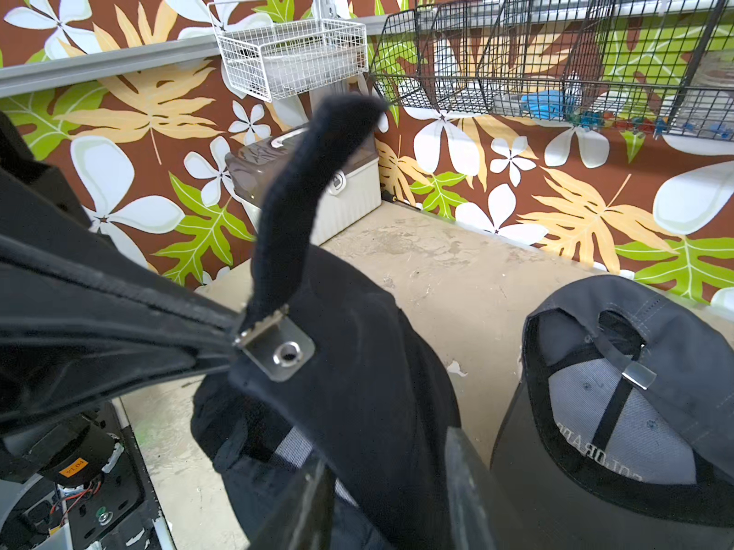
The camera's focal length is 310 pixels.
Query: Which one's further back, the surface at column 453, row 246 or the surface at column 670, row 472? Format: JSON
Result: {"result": "surface at column 453, row 246"}
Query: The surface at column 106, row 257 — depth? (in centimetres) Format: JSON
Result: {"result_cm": 8.9}
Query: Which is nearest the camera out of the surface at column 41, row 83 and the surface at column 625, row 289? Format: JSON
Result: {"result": "surface at column 625, row 289"}
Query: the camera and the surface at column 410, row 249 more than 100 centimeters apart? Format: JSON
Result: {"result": false}
